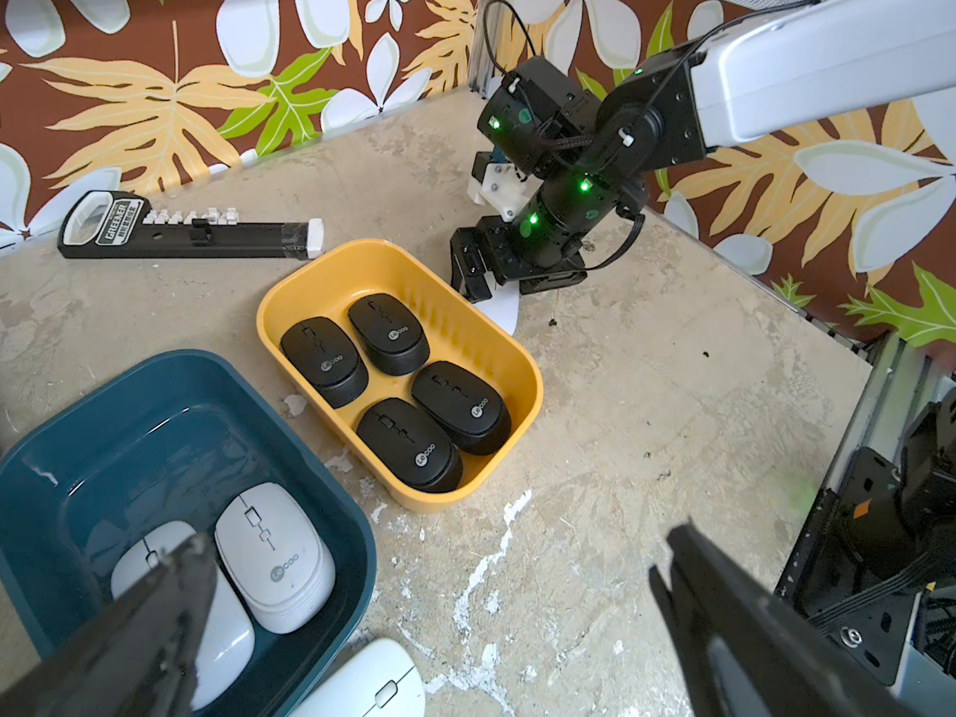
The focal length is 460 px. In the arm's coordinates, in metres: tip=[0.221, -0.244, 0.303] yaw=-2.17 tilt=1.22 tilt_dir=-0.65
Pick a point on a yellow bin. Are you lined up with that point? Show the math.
Yellow bin: at (437, 298)
Spot straight below the gripper: (392, 688)
Gap right in the image ≈ 0.021 m
Gap up in the image ≈ 0.290 m
Image right, in the arm's axes = (cos(yaw), sin(yaw)) = (cos(-2.17), sin(-2.17)) = (-0.564, -0.826)
Image up, in the arm's axes = (-sin(yaw), cos(yaw)) = (0.826, -0.564)
Move = gap right · image right + gap up · image up = 0.021 · (-0.564, -0.826) + 0.290 · (0.826, -0.564) = (0.228, -0.181) m
Goal = tip + move = (0.221, -0.244) + (0.228, -0.181) = (0.449, -0.425) m
Distance to move = √(0.228² + (-0.181)²) = 0.291 m
Lined up (within 0.02 m)? 0.291 ≥ 0.02, so no
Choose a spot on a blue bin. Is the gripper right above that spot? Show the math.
Blue bin: at (135, 435)
Spot straight below the gripper: (392, 688)
Gap right in the image ≈ -0.222 m
Gap up in the image ≈ 0.151 m
Image right, in the arm's axes = (cos(yaw), sin(yaw)) = (cos(-2.17), sin(-2.17)) = (-0.564, -0.826)
Image up, in the arm's axes = (-sin(yaw), cos(yaw)) = (0.826, -0.564)
Move = gap right · image right + gap up · image up = -0.222 · (-0.564, -0.826) + 0.151 · (0.826, -0.564) = (0.250, 0.098) m
Goal = tip + move = (0.221, -0.244) + (0.250, 0.098) = (0.471, -0.146) m
Distance to move = √(0.250² + 0.098²) = 0.269 m
Lined up (within 0.02 m)? 0.269 ≥ 0.02, so no
